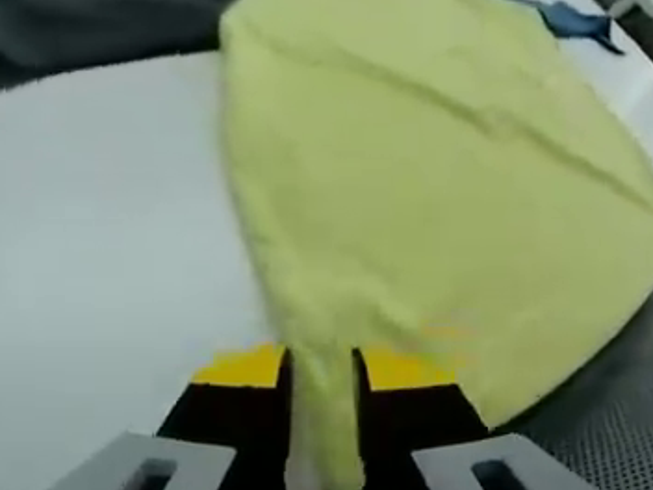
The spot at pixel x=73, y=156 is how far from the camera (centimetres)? Roughly 16.1 centimetres from the viewpoint.
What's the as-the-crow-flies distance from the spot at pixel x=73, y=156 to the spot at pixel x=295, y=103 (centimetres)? approx 12.1 centimetres
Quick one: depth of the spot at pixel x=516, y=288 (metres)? Approximately 0.183 metres.
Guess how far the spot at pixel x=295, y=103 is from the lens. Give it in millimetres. Maybe 202 millimetres.
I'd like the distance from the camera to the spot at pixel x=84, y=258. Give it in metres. 0.142 metres, roughly.
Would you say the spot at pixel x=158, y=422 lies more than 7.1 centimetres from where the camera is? yes
